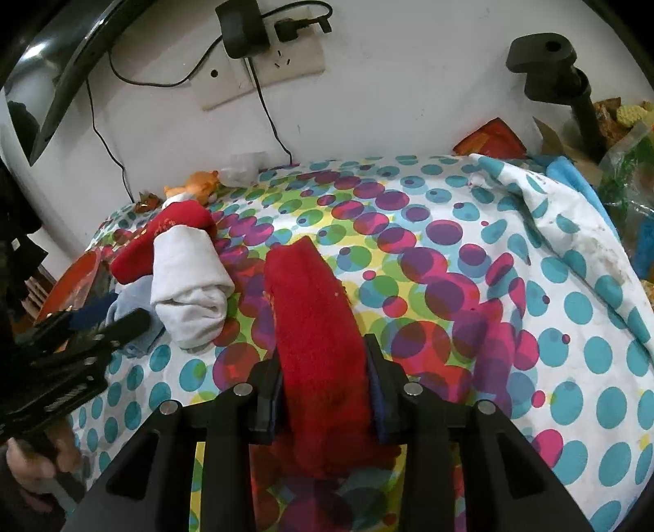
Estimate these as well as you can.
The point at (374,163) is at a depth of 25.9 cm.
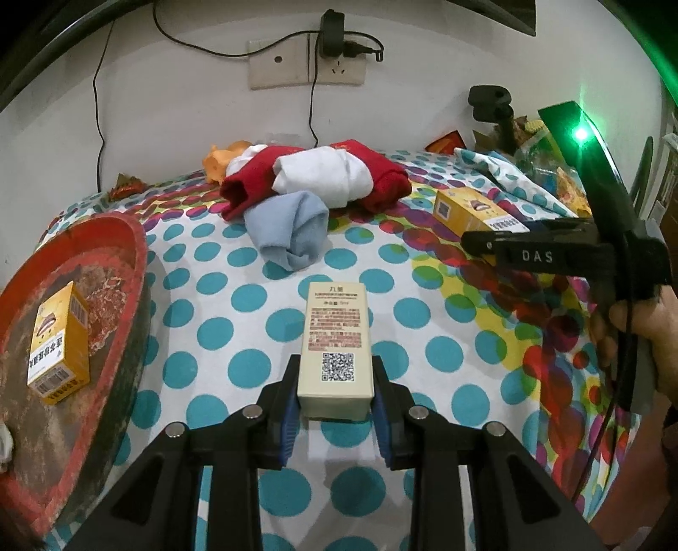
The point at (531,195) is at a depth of 27.8 cm.
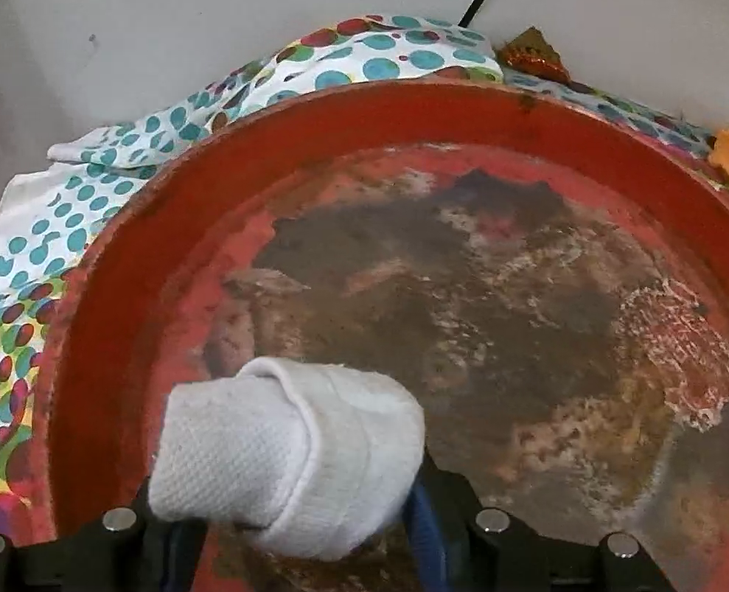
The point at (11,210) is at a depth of 41.3 cm.
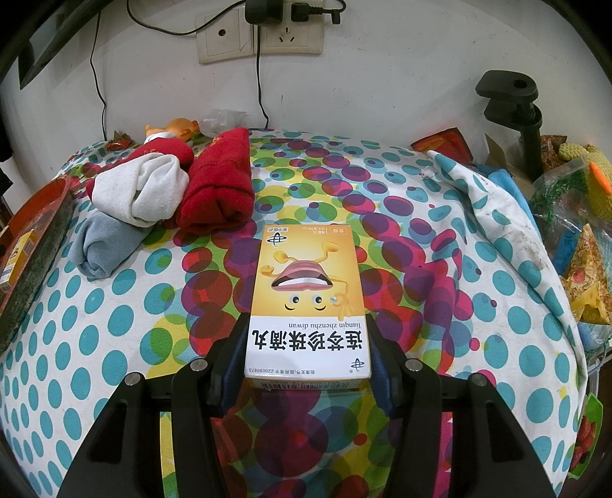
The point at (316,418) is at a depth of 9.4 cm.
